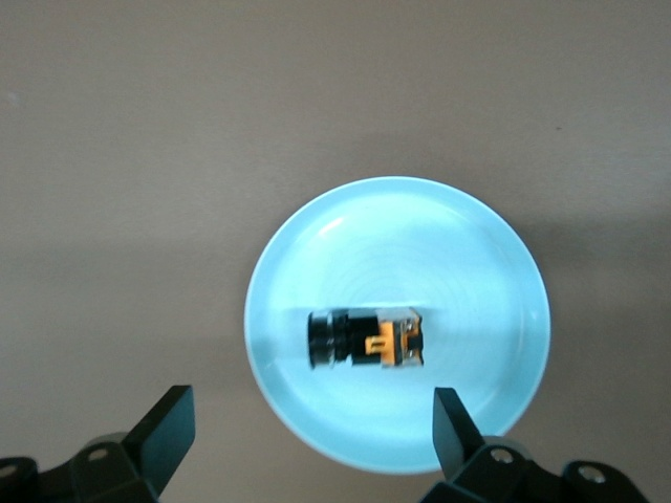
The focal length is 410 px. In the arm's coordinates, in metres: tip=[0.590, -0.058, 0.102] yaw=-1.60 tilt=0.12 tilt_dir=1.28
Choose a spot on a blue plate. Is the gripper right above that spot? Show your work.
Blue plate: pixel (346, 272)
Spot straight below the gripper: (334, 358)
Gap right in the picture ≈ 0.004 m
Gap up in the picture ≈ 0.045 m
Picture right, in the arm's axes = (cos(yaw), sin(yaw)) = (cos(-1.60), sin(-1.60)) = (-0.029, -1.000)
Picture up, in the arm's axes = (-sin(yaw), cos(yaw)) = (1.000, -0.029)
Move = gap right × picture right + gap up × picture up = 0.004 × (-0.029, -1.000) + 0.045 × (1.000, -0.029) = (0.045, -0.005) m
Goal = tip + move = (0.590, -0.058) + (0.045, -0.005) = (0.635, -0.063) m
Distance to move = √(0.045² + (-0.005)²) = 0.045 m
Lined up (within 0.02 m)? 0.045 ≥ 0.02, so no
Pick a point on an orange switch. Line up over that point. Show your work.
Orange switch: pixel (364, 339)
Spot straight below the gripper: (334, 358)
Gap right in the picture ≈ 0.017 m
Gap up in the picture ≈ 0.011 m
Picture right, in the arm's axes = (cos(yaw), sin(yaw)) = (cos(-1.60), sin(-1.60)) = (-0.029, -1.000)
Picture up, in the arm's axes = (-sin(yaw), cos(yaw)) = (1.000, -0.029)
Move = gap right × picture right + gap up × picture up = 0.017 × (-0.029, -1.000) + 0.011 × (1.000, -0.029) = (0.011, -0.017) m
Goal = tip + move = (0.590, -0.058) + (0.011, -0.017) = (0.601, -0.075) m
Distance to move = √(0.011² + (-0.017)²) = 0.02025 m
Lined up to begin with (within 0.02 m)? 0.02025 ≥ 0.02, so no
